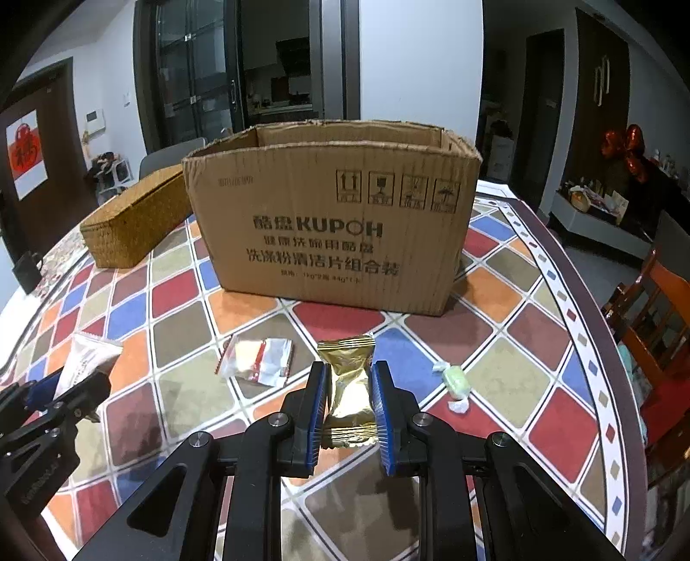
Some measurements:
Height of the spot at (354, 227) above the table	8.9 cm
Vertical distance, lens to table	18.3 cm
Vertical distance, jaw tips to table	6.7 cm
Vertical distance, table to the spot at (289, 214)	9.7 cm
